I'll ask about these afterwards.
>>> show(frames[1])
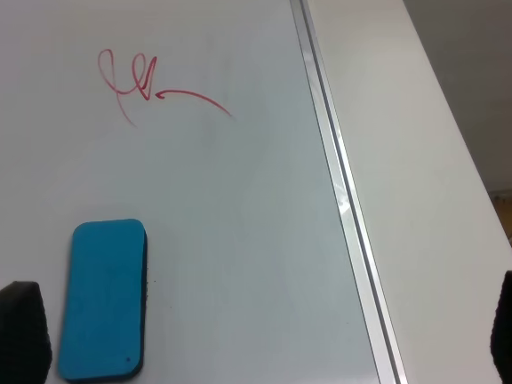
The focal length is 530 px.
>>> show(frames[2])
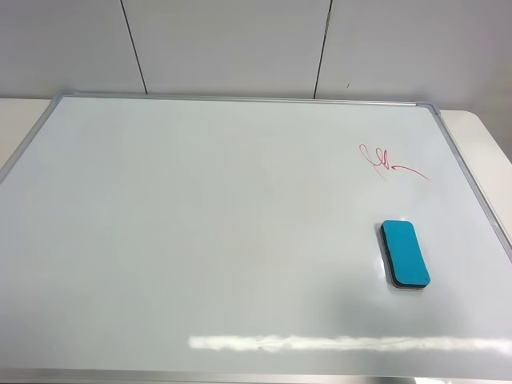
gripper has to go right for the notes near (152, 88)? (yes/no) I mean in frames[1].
No.

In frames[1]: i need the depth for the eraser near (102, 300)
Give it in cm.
38.8 cm.

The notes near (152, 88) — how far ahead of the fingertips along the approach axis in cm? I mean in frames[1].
42.9 cm.

